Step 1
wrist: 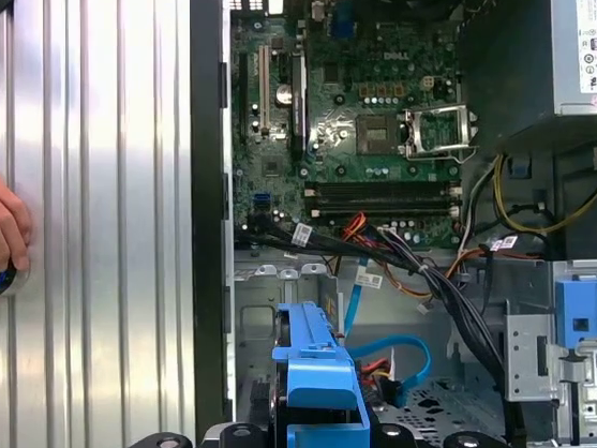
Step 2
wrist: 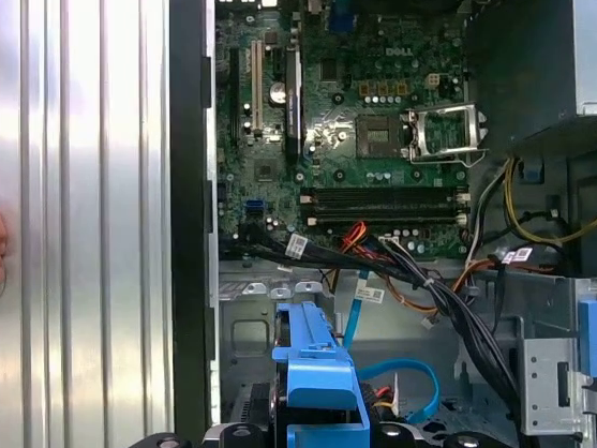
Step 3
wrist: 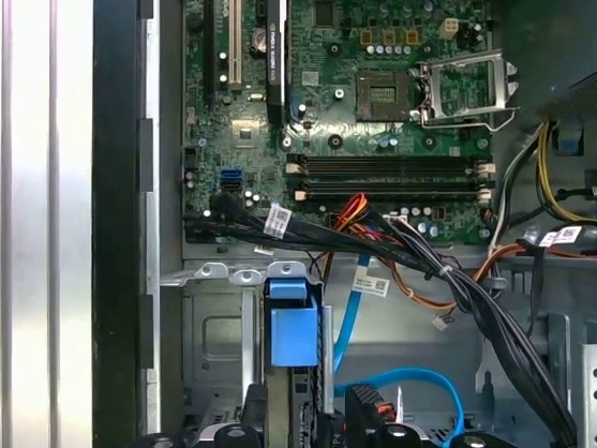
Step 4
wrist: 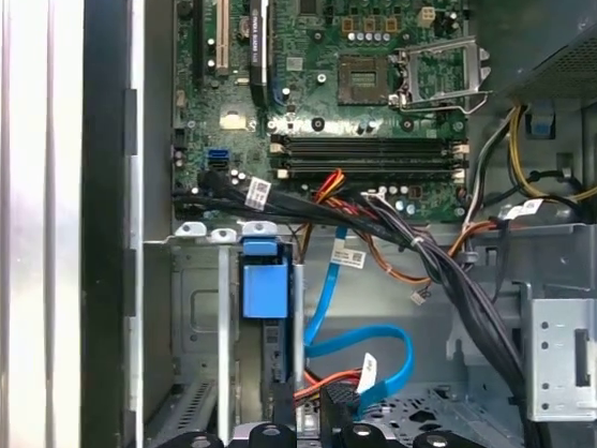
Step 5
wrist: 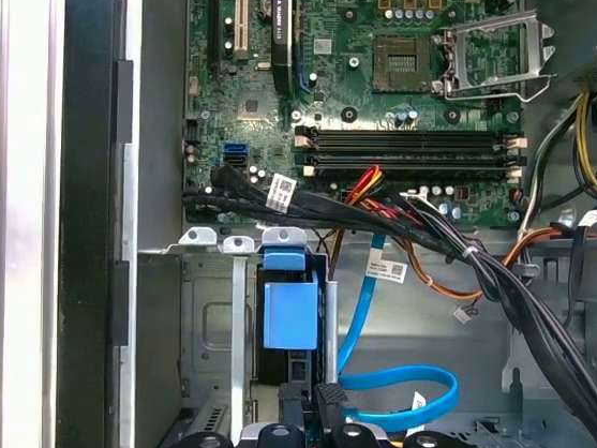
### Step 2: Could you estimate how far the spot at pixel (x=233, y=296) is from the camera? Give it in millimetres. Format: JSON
{"answer_mm": 268}

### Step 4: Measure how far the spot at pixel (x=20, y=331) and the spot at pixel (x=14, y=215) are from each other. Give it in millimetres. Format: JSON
{"answer_mm": 102}

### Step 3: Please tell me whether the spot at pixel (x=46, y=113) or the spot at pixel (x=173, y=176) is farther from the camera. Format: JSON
{"answer": "spot at pixel (x=46, y=113)"}

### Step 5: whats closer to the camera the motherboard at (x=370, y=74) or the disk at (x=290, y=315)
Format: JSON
{"answer": "disk"}

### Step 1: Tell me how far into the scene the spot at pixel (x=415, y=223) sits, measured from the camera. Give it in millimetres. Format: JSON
{"answer_mm": 442}

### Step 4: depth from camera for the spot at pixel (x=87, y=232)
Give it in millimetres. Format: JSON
{"answer_mm": 190}

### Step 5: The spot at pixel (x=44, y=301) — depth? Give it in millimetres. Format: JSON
{"answer_mm": 325}

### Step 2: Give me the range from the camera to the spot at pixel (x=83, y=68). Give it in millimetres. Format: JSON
{"answer_mm": 424}

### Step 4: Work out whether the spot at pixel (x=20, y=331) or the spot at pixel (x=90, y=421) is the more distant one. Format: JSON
{"answer": "spot at pixel (x=20, y=331)"}

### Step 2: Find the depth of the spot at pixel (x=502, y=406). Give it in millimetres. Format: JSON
{"answer_mm": 367}

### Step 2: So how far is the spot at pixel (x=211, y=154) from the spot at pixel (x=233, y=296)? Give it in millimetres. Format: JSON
{"answer_mm": 89}

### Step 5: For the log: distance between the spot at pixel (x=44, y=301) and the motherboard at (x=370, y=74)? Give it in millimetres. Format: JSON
{"answer_mm": 306}

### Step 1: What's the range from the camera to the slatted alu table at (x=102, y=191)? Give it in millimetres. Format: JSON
{"answer_mm": 450}

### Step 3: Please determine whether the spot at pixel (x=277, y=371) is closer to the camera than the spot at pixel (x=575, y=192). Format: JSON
{"answer": true}

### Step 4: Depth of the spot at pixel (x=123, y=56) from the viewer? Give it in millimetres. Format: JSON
{"answer_mm": 196}

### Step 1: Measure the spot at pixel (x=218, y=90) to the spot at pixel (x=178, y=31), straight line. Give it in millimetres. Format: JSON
{"answer_mm": 231}

